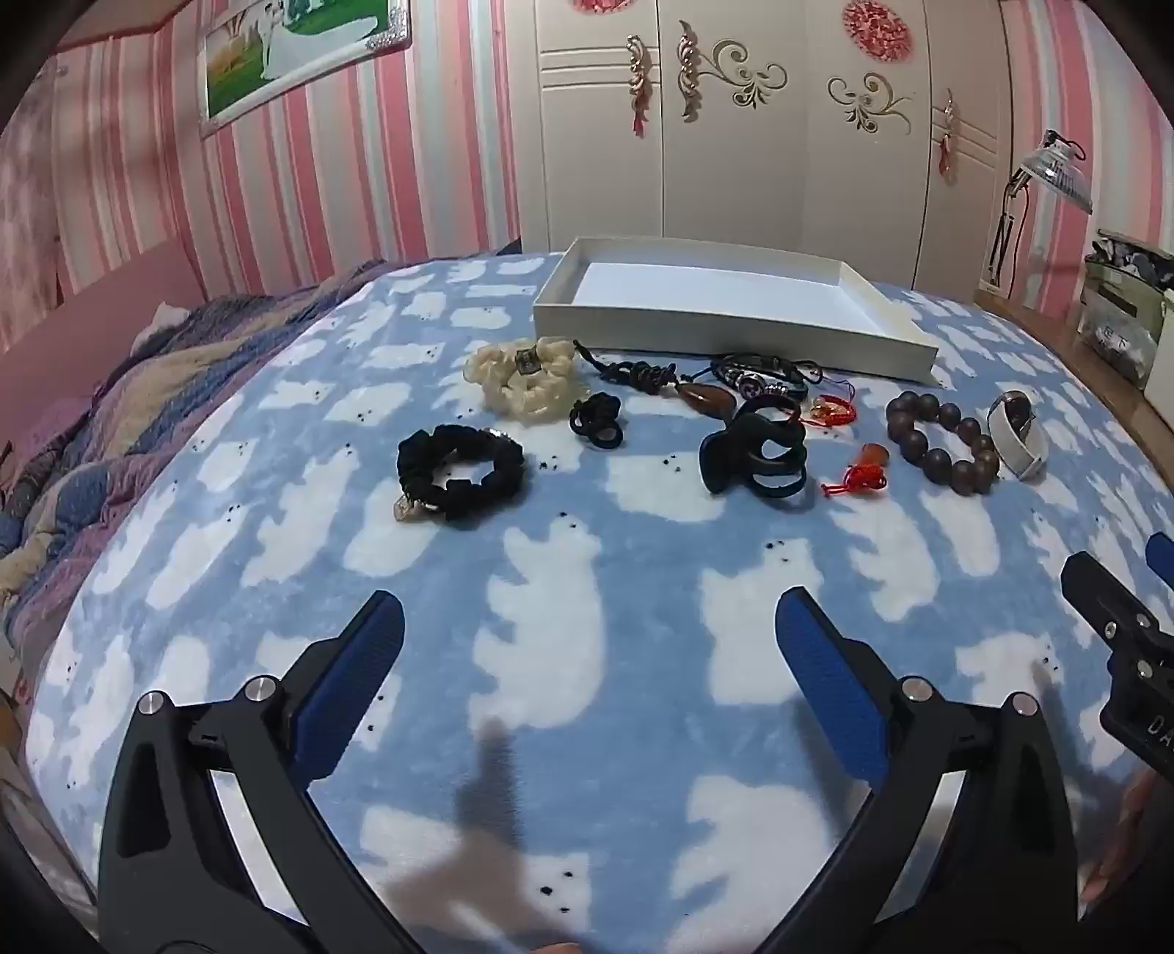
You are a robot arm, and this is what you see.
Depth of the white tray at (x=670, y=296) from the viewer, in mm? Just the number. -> 417
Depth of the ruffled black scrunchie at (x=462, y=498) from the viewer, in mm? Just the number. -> 198
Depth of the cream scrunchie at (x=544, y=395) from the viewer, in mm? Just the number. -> 257
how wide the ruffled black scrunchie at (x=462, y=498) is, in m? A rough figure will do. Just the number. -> 0.06
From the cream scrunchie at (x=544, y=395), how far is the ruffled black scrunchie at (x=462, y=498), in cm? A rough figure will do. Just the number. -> 9
